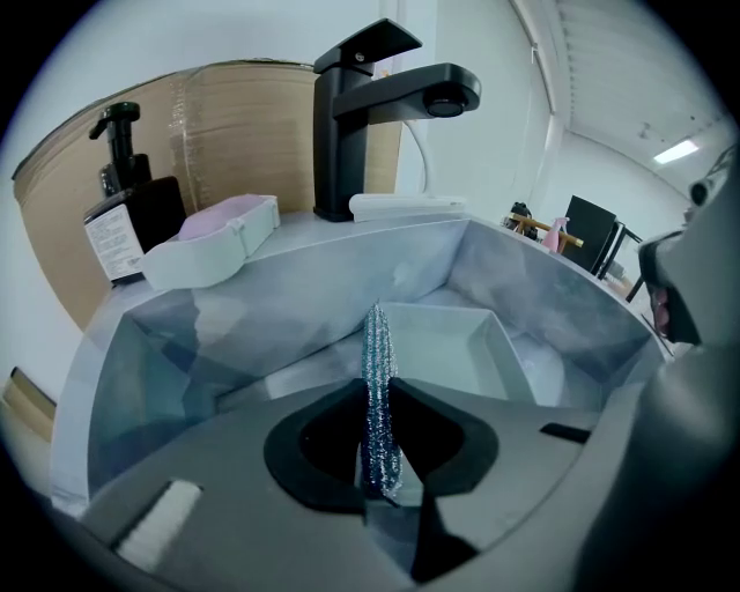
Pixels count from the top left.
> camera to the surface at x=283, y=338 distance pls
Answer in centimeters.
15 cm.
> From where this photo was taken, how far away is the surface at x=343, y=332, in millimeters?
Estimated at 207 mm.
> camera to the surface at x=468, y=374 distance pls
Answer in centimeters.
Roughly 18 cm from the viewpoint.
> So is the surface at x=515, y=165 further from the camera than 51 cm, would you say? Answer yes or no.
Yes
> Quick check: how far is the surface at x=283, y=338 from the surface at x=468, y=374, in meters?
Around 0.21 m.
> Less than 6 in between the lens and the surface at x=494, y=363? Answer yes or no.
No
